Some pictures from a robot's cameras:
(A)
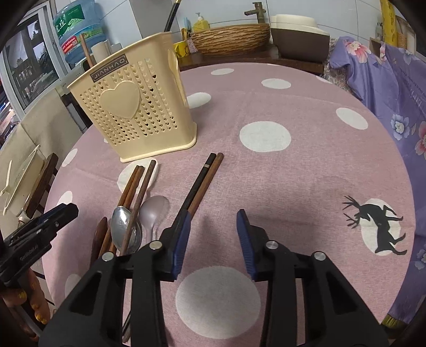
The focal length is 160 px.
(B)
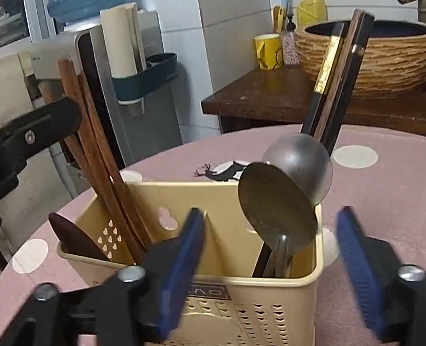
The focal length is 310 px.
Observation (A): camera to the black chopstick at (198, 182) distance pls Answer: 0.178 m
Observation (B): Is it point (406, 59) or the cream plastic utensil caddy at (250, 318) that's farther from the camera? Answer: point (406, 59)
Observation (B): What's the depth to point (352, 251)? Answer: 0.093 m
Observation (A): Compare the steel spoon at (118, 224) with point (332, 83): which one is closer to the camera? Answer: the steel spoon at (118, 224)
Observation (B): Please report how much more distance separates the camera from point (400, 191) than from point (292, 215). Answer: 0.215 m
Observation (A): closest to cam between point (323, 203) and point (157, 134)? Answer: point (323, 203)
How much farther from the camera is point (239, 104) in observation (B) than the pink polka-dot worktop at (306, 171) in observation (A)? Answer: 0.565 m
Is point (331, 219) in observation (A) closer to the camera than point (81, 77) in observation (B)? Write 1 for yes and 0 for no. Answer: 1
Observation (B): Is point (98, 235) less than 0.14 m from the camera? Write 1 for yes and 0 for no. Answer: 0
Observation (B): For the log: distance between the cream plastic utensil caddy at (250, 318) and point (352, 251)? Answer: 0.075 m
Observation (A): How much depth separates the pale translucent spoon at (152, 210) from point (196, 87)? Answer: 0.201 m
